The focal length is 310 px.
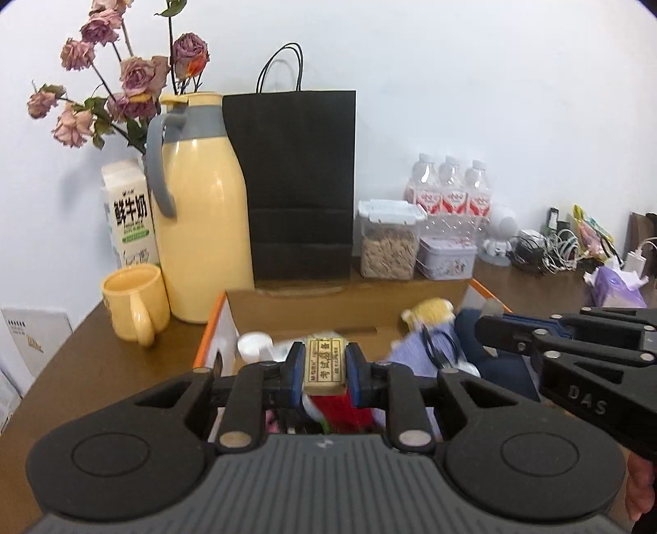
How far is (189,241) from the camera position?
1.190ft

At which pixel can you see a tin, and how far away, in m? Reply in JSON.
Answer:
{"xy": [448, 259], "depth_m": 0.539}

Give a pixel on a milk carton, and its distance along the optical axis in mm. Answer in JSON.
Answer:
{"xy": [129, 214], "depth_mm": 419}

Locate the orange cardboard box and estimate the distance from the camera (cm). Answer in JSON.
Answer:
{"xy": [210, 329], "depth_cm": 27.8}

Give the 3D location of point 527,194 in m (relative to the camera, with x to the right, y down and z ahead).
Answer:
(0.508, -0.202, 0.636)

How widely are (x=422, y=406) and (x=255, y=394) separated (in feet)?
0.150

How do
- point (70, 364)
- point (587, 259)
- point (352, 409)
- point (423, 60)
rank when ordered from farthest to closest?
1. point (587, 259)
2. point (423, 60)
3. point (70, 364)
4. point (352, 409)

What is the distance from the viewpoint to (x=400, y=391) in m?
0.083

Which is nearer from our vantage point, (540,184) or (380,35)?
(380,35)

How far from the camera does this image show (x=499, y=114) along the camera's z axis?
1.810ft

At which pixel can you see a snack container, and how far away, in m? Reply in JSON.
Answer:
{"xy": [388, 242], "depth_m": 0.519}

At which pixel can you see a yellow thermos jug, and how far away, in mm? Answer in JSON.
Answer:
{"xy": [201, 214], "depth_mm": 356}

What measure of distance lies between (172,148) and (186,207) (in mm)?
80

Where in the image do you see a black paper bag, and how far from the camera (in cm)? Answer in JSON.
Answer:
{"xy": [296, 185], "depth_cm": 49.1}

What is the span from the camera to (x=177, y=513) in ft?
0.114

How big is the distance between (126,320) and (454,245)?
56.4 cm

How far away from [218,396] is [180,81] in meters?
0.444

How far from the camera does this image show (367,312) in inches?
15.32

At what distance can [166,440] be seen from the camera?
0.053 m

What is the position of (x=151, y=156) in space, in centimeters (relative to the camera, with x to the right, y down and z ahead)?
(-19.3, -13.0, 28.0)

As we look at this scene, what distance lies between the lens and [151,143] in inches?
10.80

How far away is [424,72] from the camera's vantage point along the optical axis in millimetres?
510
